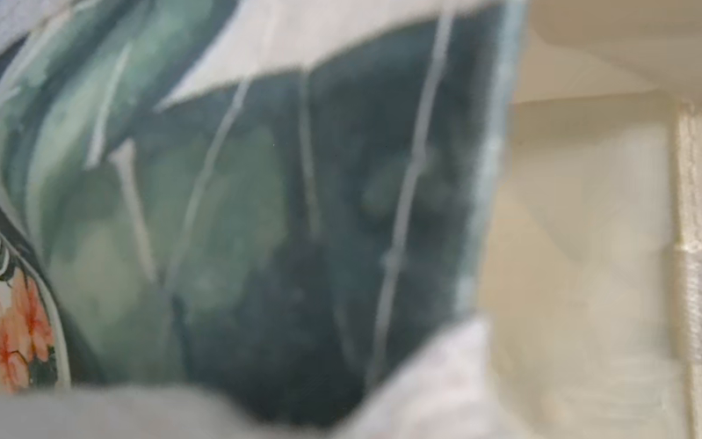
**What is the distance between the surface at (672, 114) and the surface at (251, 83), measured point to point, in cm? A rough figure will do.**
13 cm.

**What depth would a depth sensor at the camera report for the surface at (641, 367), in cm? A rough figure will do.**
18 cm.

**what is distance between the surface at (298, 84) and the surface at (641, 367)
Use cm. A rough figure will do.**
17 cm.

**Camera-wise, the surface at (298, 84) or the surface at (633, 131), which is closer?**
The surface at (298, 84).

